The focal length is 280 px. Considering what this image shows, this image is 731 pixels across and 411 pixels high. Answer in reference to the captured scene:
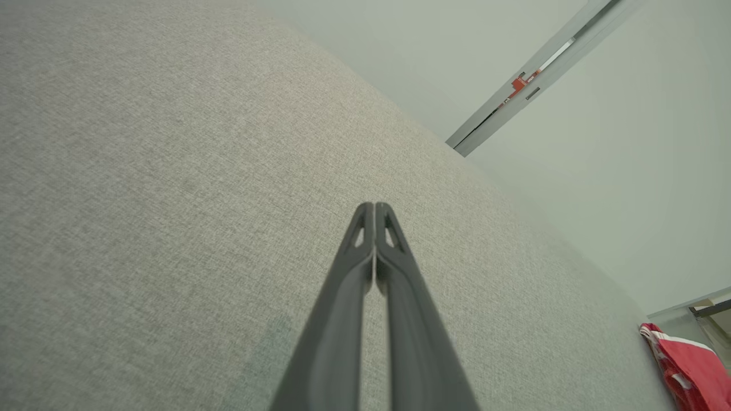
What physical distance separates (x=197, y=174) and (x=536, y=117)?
0.748 meters

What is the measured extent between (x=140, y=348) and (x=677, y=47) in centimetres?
91.9

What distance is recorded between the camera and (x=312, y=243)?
0.188 m

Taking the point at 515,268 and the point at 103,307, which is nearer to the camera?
the point at 103,307

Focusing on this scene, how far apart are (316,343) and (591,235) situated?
1.049 metres

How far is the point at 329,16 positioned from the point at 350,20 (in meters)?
0.054

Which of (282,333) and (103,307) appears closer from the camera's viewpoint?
(103,307)

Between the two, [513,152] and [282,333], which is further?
[513,152]

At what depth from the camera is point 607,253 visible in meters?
0.860

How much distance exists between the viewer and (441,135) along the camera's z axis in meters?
0.760

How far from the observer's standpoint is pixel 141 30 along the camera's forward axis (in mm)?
224

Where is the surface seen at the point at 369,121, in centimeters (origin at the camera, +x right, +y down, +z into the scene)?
(0.2, -8.6, 32.9)

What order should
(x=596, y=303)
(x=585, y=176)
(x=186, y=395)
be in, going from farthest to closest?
1. (x=585, y=176)
2. (x=596, y=303)
3. (x=186, y=395)

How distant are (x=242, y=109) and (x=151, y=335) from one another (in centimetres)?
17.0

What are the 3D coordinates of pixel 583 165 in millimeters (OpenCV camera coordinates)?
(566, -75, 718)

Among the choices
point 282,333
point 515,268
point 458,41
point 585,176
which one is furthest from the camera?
point 585,176

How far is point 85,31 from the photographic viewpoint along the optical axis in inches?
7.59

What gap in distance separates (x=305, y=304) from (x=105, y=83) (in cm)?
19.5

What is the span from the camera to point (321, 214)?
205 mm

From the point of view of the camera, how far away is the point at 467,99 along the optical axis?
2.263 feet

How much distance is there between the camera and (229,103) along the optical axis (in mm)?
221

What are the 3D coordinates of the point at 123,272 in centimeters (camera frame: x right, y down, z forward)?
(-11.6, 3.7, 12.7)

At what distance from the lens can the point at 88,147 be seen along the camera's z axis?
0.147 metres
